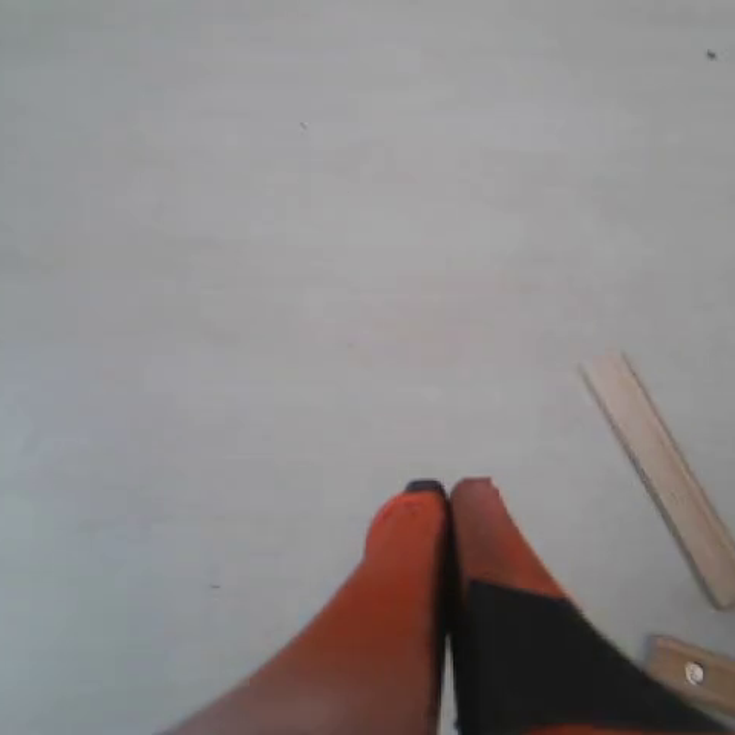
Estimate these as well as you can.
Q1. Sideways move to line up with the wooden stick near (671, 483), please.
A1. Right: 3.6 inches.

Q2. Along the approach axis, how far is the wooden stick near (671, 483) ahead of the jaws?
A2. About 6.7 inches.

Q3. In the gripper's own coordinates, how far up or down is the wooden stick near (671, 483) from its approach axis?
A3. Down: 3.8 inches.

